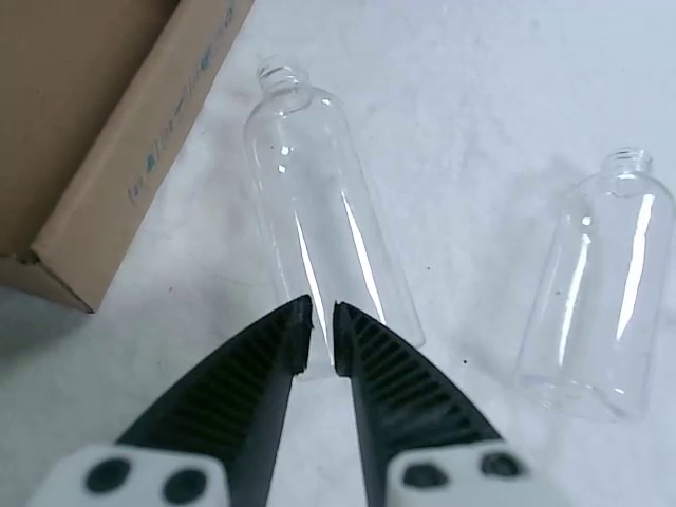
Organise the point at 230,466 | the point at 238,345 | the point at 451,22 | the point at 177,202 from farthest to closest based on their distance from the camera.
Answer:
the point at 451,22 → the point at 177,202 → the point at 238,345 → the point at 230,466

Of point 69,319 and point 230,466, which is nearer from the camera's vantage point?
point 230,466

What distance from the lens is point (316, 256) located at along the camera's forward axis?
187mm

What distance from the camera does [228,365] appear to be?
0.11 metres

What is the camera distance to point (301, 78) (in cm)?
21.0

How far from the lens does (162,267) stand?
169mm

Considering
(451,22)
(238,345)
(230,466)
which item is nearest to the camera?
(230,466)

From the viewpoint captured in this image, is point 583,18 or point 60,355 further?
point 583,18

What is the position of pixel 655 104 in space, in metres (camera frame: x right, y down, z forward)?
(0.173, -0.084, 0.268)

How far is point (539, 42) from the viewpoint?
0.26 metres

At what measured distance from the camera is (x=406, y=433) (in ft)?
0.29

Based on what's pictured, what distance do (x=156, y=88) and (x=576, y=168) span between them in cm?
19.3

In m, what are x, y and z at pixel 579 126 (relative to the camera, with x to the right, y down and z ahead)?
(0.119, -0.066, 0.246)

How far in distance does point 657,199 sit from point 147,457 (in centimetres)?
24.4

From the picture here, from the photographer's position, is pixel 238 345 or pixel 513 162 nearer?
pixel 238 345

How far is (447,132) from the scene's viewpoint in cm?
22.2

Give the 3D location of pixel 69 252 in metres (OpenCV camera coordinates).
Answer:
(-0.072, 0.000, 0.123)

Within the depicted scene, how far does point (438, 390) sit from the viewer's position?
100 mm

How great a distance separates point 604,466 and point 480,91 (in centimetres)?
17.4

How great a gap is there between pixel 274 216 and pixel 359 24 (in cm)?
10.8

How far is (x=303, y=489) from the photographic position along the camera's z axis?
0.16 meters

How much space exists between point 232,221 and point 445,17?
0.513ft

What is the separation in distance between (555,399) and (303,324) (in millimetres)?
120
